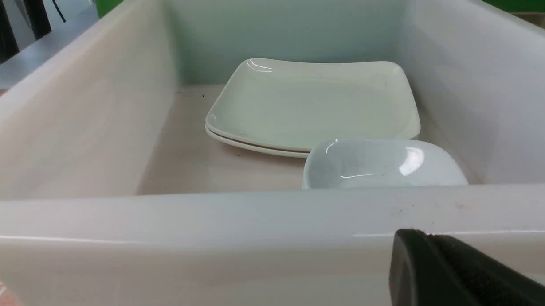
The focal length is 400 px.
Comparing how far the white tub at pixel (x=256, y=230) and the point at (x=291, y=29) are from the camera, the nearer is the white tub at pixel (x=256, y=230).
